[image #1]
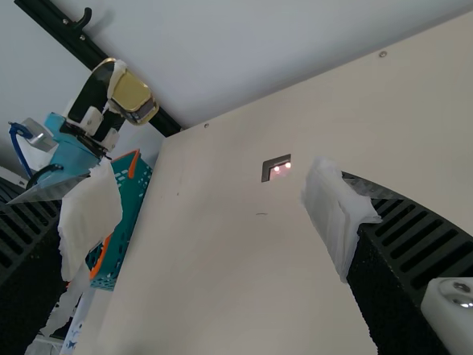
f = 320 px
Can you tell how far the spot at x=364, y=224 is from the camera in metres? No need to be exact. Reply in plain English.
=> In this image, the depth of the spot at x=364, y=224 is roughly 0.09m.
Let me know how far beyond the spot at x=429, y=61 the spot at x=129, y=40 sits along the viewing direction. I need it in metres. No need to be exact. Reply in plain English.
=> Taking the spot at x=429, y=61 as the reference, the spot at x=129, y=40 is farther away by 0.19m.
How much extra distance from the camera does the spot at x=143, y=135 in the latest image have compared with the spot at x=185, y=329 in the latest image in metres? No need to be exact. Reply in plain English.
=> The spot at x=143, y=135 in the latest image is farther from the camera than the spot at x=185, y=329 in the latest image by 0.46m.
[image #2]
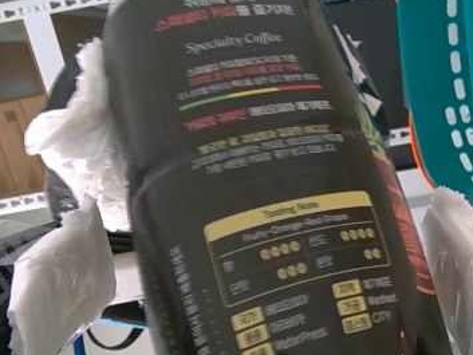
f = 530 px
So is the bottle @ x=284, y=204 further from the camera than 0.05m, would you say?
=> yes
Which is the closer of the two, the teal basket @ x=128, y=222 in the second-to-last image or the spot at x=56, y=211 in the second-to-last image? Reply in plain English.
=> Of the teal basket @ x=128, y=222 in the second-to-last image and the spot at x=56, y=211 in the second-to-last image, the one in front from the camera's view is the spot at x=56, y=211 in the second-to-last image.
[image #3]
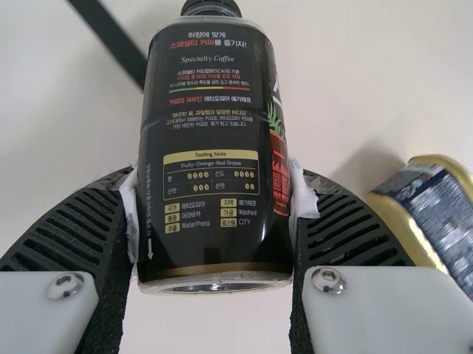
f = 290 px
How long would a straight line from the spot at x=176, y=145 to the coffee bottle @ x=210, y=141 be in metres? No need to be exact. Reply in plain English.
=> The real-world distance between the spot at x=176, y=145 and the coffee bottle @ x=210, y=141 is approximately 0.01m.
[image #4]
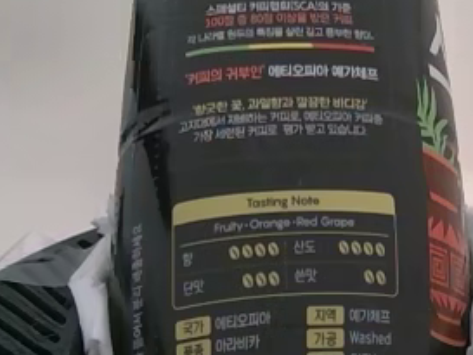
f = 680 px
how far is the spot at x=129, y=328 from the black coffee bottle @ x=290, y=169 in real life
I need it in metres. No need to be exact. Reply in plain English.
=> Going straight from the black coffee bottle @ x=290, y=169 to the spot at x=129, y=328 covers 0.03m.
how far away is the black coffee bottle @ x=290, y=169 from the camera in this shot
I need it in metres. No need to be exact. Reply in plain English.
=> The distance from the camera to the black coffee bottle @ x=290, y=169 is 0.10m.
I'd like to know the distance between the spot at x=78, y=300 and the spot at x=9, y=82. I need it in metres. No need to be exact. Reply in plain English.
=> The spot at x=78, y=300 and the spot at x=9, y=82 sit about 0.27m from each other.
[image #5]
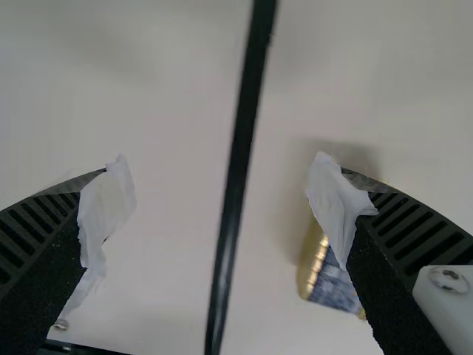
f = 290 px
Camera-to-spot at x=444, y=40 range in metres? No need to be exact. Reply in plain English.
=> The distance between the lens and the spot at x=444, y=40 is 0.21m.
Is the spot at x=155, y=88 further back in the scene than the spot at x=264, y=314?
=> no
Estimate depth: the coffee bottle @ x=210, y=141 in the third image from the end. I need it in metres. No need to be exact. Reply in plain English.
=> The depth of the coffee bottle @ x=210, y=141 in the third image from the end is 0.10m.
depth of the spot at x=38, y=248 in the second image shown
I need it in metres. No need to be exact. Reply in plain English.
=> Along the camera's viewing axis, the spot at x=38, y=248 in the second image shown is 0.10m out.
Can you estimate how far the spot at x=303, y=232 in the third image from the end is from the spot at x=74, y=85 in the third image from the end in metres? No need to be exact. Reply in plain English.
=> Between the spot at x=74, y=85 in the third image from the end and the spot at x=303, y=232 in the third image from the end, the distance is 0.20m.
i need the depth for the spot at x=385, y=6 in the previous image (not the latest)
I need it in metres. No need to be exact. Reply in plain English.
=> From where the picture was taken, the spot at x=385, y=6 in the previous image (not the latest) is about 0.11m away.
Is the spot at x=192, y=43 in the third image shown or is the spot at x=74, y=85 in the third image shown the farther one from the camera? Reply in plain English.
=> Of the spot at x=192, y=43 in the third image shown and the spot at x=74, y=85 in the third image shown, the camera is farther from the spot at x=74, y=85 in the third image shown.
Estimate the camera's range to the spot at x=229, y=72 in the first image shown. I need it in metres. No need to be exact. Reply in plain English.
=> Seen from the camera, the spot at x=229, y=72 in the first image shown lies at a depth of 0.77m.
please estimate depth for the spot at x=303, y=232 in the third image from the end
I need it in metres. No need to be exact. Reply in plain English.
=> The spot at x=303, y=232 in the third image from the end appears at a camera distance of 0.08m.
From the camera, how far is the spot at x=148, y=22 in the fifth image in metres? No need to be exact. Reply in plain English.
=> The spot at x=148, y=22 in the fifth image has a depth from the camera of 0.21m.
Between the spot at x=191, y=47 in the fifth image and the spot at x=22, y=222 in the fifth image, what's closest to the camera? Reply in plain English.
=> The nearer to the camera, of the spot at x=191, y=47 in the fifth image and the spot at x=22, y=222 in the fifth image, is the spot at x=22, y=222 in the fifth image.
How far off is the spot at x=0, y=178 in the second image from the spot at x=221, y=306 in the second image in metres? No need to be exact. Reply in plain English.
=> Taking depth into account, the spot at x=221, y=306 in the second image and the spot at x=0, y=178 in the second image are 1.21m apart.
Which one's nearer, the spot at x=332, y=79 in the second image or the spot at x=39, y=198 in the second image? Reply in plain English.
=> The spot at x=332, y=79 in the second image and the spot at x=39, y=198 in the second image differ in depth, and the closer of them is the spot at x=332, y=79 in the second image.
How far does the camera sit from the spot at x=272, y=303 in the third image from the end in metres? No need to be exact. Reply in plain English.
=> The distance between the camera and the spot at x=272, y=303 in the third image from the end comes out to 0.22m.
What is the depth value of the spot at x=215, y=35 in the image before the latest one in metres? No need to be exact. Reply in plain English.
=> The distance between the lens and the spot at x=215, y=35 in the image before the latest one is 0.11m.
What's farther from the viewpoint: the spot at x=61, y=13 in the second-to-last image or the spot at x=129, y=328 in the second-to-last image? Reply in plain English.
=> Between the spot at x=61, y=13 in the second-to-last image and the spot at x=129, y=328 in the second-to-last image, the more distant from the lens is the spot at x=61, y=13 in the second-to-last image.
